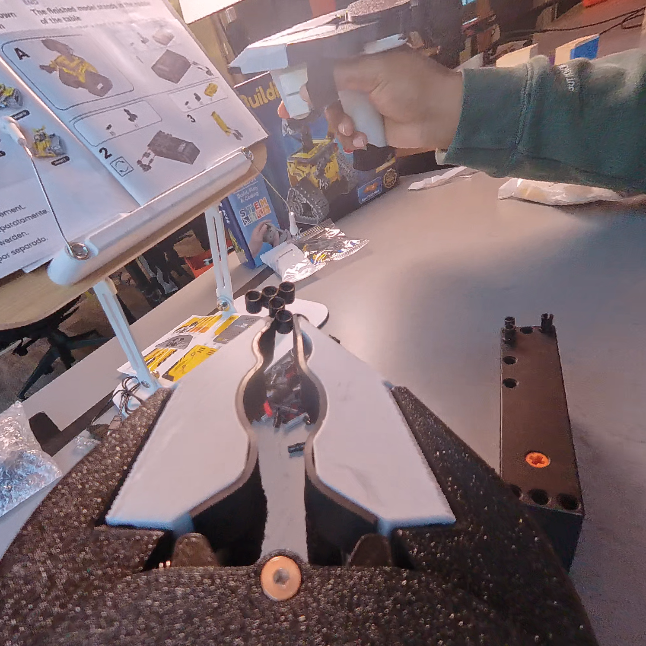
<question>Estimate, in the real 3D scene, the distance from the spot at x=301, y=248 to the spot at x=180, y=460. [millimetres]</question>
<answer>It comes to 466 mm.</answer>
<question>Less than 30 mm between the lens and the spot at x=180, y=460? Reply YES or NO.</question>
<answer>NO</answer>
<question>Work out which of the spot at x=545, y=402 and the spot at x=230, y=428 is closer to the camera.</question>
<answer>Should be the spot at x=230, y=428.</answer>
